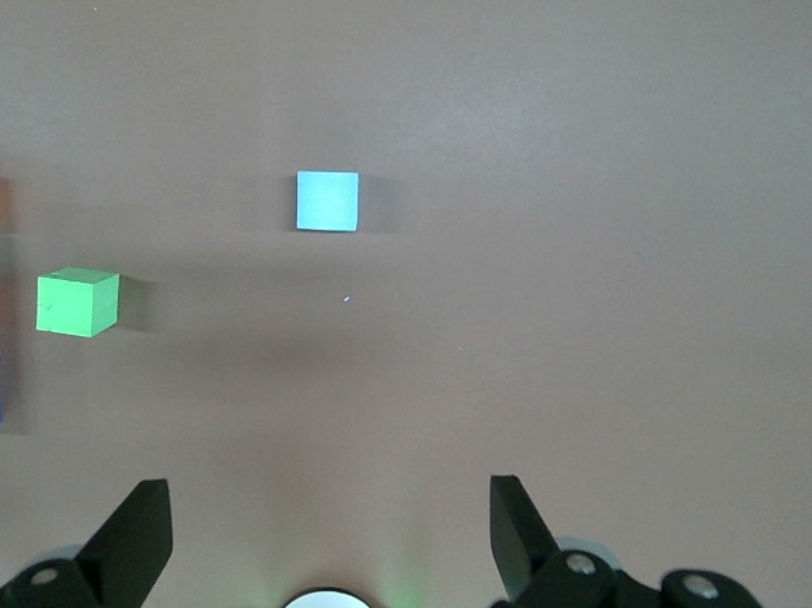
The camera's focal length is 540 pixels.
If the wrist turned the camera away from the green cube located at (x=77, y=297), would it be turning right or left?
right
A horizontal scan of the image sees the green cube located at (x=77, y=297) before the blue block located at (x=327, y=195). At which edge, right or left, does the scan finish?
right
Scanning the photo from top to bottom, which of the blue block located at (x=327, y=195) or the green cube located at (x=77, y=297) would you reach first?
the blue block
